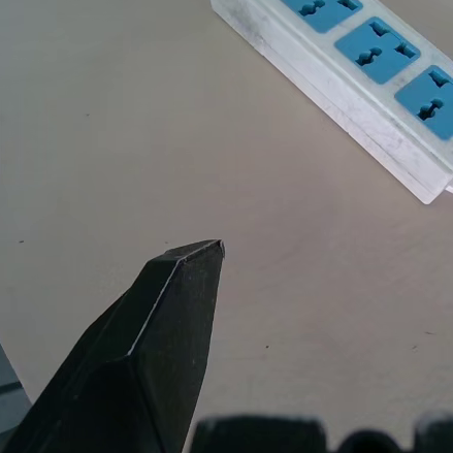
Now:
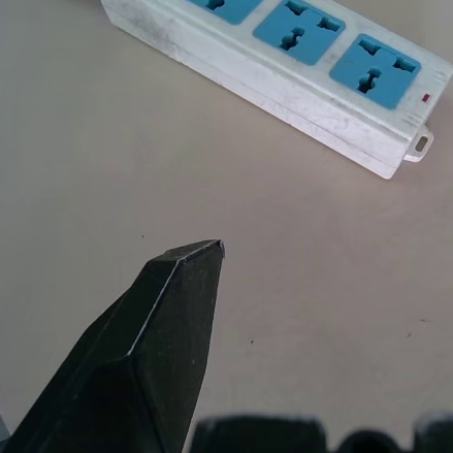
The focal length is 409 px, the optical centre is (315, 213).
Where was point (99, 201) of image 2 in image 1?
[135, 218]
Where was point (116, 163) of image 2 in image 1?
[151, 181]
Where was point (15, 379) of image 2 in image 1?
hidden
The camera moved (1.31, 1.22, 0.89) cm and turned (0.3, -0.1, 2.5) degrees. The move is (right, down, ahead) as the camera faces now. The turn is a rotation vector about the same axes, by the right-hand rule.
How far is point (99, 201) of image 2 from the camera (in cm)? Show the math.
In image 1: (135, 218)
Lens distortion: small
Without the rotation = (135, 218) rotated by (-0.3, 0.1, -2.5) degrees = (136, 228)
Disparity in x = 136 - 99 = 37 px
Pixels from centre = 136 - 315 = -179 px
Depth = (focal length * move right - pixels from centre * move ahead) / disparity = (409 * 1.31 - (-179) * 0.89) / 37 = (535.79 - (-159.31)) / 37 = 695.1 / 37 = 18.8 cm
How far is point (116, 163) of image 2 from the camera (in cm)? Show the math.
In image 1: (151, 181)
Lens distortion: small
Without the rotation = (151, 181) rotated by (-0.3, 0.1, -2.5) degrees = (151, 190)
Disparity in x = 151 - 116 = 35 px
Pixels from centre = 151 - 315 = -164 px
Depth = (focal length * move right - pixels from centre * move ahead) / disparity = (409 * 1.31 - (-164) * 0.89) / 35 = (535.79 - (-145.96)) / 35 = 681.75 / 35 = 19.5 cm
